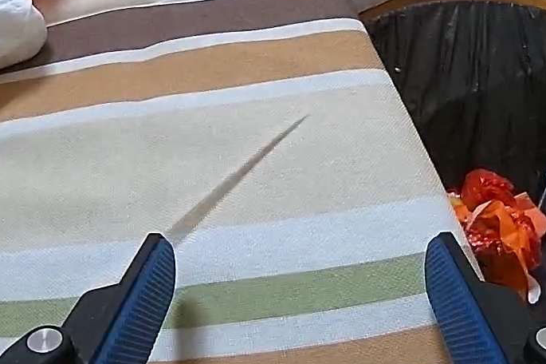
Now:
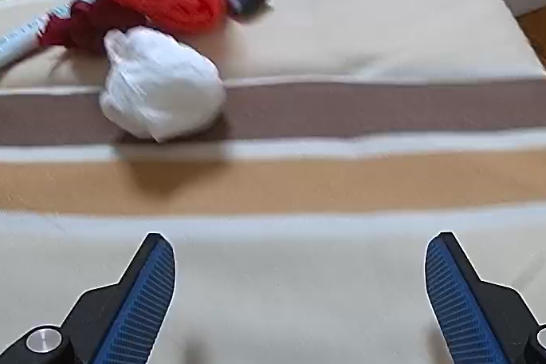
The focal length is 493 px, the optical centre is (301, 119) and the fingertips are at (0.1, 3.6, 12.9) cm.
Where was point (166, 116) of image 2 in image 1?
out of view
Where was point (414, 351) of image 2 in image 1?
[171, 200]
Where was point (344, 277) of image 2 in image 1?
[119, 147]
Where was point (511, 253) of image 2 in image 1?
[271, 117]
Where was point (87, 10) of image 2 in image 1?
out of view
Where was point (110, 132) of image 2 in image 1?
out of view
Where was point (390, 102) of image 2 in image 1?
[182, 16]
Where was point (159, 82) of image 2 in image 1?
out of view
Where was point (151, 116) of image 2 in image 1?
out of view
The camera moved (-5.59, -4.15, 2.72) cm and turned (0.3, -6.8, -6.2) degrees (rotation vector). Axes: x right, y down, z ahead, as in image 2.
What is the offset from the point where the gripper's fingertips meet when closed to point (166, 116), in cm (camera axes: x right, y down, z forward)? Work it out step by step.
Same point in image 1: out of view, so can't triangulate
Depth ≈ 15.5 cm
Right of the camera ≈ -4.4 cm
Down from the camera ≈ -0.1 cm
From the fingertips = (right, down, depth) − fingertips = (-4.4, -0.1, 15.5) − (0.1, 3.6, 12.9) = (-4.5, -3.7, 2.6) cm
If I closed now, would that point be between the fingertips? no
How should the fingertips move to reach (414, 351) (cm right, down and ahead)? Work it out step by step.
Same point in image 1: (171, 200)
Lens distortion: too large to triangulate
Depth ≈ 12.2 cm
Right of the camera ≈ 3.1 cm
Down from the camera ≈ 6.4 cm
From the fingertips = (right, down, depth) − fingertips = (3.1, 6.4, 12.2) − (0.1, 3.6, 12.9) = (3.0, 2.8, -0.7) cm
If I closed now, would that point be between the fingertips? no
